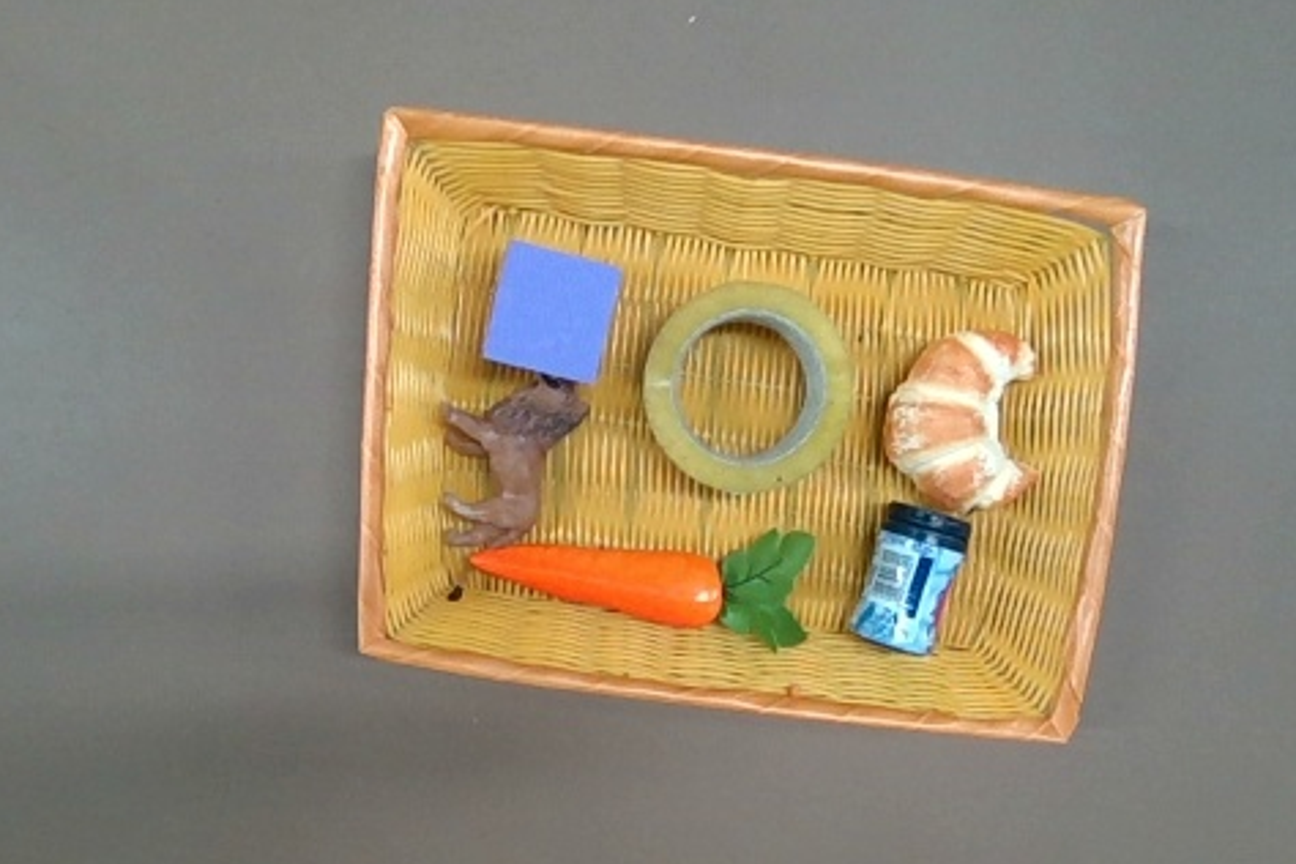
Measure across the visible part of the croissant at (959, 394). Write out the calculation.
True span: about 9.6 cm
Opposite edges: (959, 332), (959, 509)
Span in the image = 509 - 332 = 177 px
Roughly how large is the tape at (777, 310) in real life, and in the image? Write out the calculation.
True span: about 10.9 cm
Opposite edges: (674, 461), (821, 314)
Span in the image = sqrt((821 - 674)^2 + (461 - 314)^2) = 208 px
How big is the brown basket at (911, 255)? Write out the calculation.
True span: about 39.8 cm
Opposite edges: (368, 384), (1120, 475)
Span in the image = sqrt((1120 - 368)^2 + (475 - 384)^2) = 757 px
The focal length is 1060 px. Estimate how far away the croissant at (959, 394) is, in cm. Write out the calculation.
Depth = focal length * true span / span in the image = 1060 * 9.6 / 177 = 57.5 cm
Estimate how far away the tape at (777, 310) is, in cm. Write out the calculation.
Depth = focal length * true span / span in the image = 1060 * 10.9 / 208 = 55.5 cm
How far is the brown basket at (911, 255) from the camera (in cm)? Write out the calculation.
Depth = focal length * true span / span in the image = 1060 * 39.8 / 757 = 55.7 cm
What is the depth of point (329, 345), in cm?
60.5
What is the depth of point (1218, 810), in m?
0.65
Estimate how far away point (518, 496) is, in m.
0.59
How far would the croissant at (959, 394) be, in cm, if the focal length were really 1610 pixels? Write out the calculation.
Depth = focal length * true span / span in the image = 1610 * 9.6 / 177 = 87.3 cm
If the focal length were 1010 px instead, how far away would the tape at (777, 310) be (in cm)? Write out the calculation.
Depth = focal length * true span / span in the image = 1010 * 10.9 / 208 = 52.9 cm
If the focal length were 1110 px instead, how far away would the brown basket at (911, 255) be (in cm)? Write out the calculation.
Depth = focal length * true span / span in the image = 1110 * 39.8 / 757 = 58.4 cm
